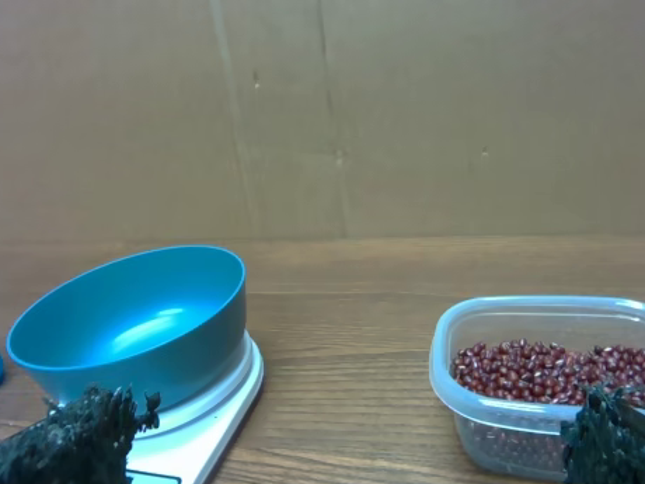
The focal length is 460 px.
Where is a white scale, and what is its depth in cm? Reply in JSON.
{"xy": [175, 453], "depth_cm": 30.3}
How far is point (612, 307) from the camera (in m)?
0.318
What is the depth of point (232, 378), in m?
0.342
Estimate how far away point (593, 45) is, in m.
0.496
